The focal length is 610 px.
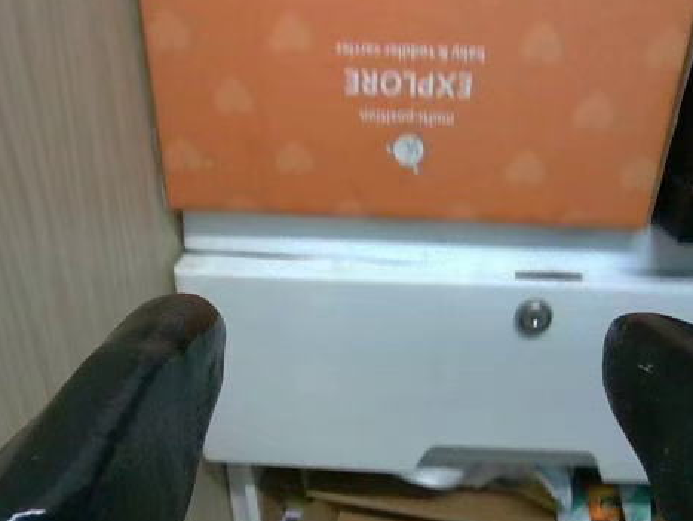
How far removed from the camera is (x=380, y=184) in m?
0.341

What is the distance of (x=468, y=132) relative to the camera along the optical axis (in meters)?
0.324

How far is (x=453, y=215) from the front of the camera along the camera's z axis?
344mm

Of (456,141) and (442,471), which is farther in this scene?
(442,471)

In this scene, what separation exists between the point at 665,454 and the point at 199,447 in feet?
0.219

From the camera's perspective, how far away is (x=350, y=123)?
0.329 m

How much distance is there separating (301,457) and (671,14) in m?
0.338

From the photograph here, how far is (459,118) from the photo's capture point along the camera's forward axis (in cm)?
32.1

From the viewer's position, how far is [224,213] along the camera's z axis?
369 millimetres

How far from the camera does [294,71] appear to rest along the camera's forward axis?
1.060 ft

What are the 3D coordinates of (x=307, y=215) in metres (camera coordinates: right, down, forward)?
(-0.023, -0.026, 0.363)

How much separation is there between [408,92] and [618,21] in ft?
0.356

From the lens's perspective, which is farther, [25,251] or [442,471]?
[442,471]

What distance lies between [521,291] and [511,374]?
2.26 inches

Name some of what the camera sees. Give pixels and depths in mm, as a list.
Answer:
- small round metal stud (534, 318): 348 mm

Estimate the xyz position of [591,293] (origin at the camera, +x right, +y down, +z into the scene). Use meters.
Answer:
(0.141, 0.019, 0.339)

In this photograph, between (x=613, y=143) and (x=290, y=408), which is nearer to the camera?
(x=613, y=143)

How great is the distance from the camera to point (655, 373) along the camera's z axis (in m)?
0.083
